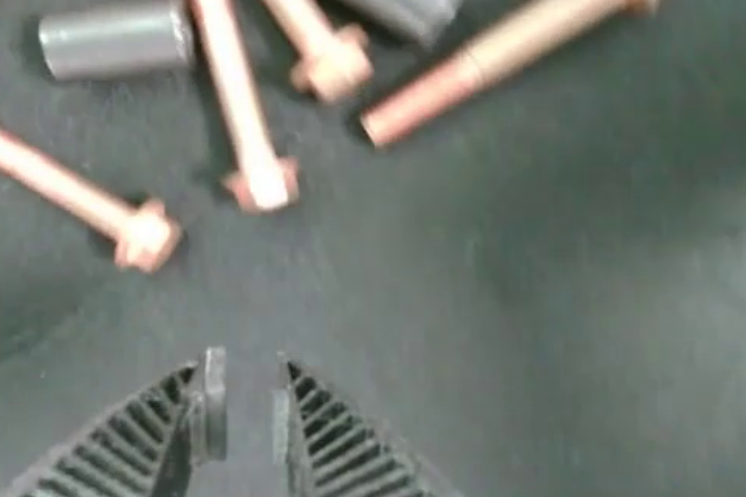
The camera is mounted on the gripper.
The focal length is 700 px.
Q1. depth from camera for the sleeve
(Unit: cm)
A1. approximately 16.8cm

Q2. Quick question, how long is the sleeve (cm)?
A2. approximately 3.6cm

